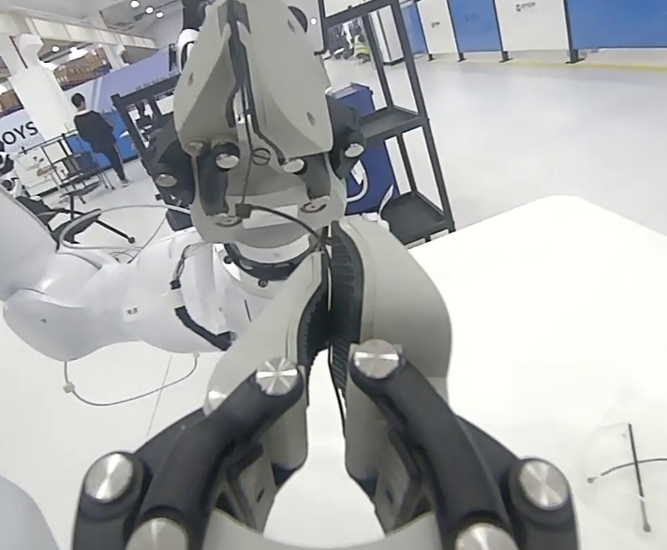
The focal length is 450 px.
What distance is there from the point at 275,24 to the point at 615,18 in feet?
16.599

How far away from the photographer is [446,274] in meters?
0.725

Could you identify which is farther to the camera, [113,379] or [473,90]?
[473,90]

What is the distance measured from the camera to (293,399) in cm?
8.2

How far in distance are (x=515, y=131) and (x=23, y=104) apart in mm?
6240

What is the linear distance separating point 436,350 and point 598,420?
417mm

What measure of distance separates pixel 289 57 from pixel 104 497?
130 mm

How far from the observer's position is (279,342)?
0.095 m

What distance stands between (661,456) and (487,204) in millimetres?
2357

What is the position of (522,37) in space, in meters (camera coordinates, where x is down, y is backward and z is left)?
(-2.715, -5.067, -2.210)

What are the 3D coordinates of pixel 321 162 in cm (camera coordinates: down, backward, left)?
(-4.5, -18.1, 0.3)

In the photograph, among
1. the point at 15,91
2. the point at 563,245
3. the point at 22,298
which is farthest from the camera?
the point at 15,91

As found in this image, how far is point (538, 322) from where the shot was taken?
1.857ft

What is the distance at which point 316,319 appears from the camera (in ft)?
0.365

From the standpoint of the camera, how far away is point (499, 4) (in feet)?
16.992

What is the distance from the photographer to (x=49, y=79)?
5.889m

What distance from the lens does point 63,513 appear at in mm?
1554

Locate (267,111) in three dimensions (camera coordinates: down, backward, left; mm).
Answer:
(-49, -133, 19)

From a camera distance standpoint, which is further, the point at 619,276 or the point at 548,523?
the point at 619,276

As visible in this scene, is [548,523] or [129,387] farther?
[129,387]

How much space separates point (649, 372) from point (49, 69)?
756.3cm

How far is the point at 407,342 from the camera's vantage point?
99mm

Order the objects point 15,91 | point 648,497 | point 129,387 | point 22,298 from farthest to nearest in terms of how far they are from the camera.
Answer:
point 15,91 → point 129,387 → point 22,298 → point 648,497
